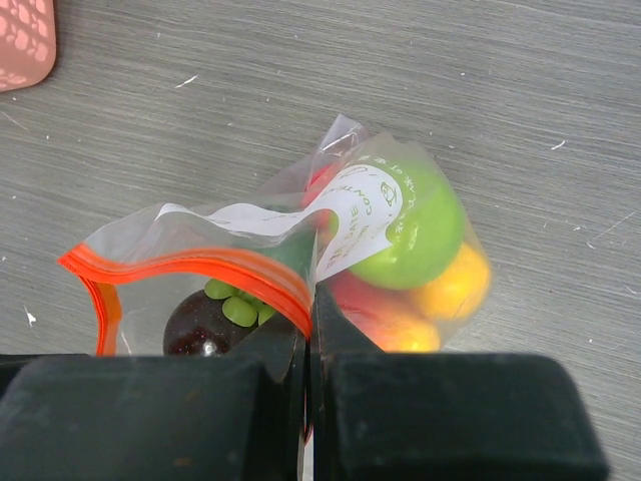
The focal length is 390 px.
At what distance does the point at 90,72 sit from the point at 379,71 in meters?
0.286

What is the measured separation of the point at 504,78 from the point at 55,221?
450 mm

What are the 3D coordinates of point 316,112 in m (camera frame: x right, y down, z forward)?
(0.002, -0.121, 0.359)

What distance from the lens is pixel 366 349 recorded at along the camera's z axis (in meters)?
0.084

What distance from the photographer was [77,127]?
394 mm

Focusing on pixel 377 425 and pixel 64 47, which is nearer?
pixel 377 425

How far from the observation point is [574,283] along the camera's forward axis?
0.332 metres

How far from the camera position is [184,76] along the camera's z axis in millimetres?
377

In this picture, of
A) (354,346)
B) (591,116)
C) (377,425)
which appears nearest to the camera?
(377,425)

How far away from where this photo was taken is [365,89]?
353 millimetres

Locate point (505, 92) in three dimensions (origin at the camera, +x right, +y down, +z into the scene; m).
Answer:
(0.164, -0.131, 0.336)

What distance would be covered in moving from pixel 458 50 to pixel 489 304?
22.3 centimetres

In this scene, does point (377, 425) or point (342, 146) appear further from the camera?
point (342, 146)

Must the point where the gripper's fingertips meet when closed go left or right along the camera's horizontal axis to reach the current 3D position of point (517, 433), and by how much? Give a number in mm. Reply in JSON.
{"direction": "right", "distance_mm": 18}

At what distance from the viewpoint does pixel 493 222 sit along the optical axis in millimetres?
340

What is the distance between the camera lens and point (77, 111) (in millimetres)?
393

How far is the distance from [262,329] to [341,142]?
283 millimetres

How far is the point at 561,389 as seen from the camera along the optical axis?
0.032m

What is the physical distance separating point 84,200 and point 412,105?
0.331m

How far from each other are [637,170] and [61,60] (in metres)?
0.545

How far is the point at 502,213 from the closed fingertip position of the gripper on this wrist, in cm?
25.5

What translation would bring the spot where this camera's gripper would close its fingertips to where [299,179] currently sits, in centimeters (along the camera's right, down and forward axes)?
(-1.2, -7.8, 21.2)

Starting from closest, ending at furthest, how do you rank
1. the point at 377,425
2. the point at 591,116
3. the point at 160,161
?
the point at 377,425 → the point at 591,116 → the point at 160,161

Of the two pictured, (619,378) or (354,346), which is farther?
(619,378)

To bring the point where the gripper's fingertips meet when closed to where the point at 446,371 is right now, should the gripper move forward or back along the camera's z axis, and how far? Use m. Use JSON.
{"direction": "back", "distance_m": 0.116}

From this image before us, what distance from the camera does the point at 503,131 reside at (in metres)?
0.337

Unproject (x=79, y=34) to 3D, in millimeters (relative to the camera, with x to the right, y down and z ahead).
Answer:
(-237, -212, 391)
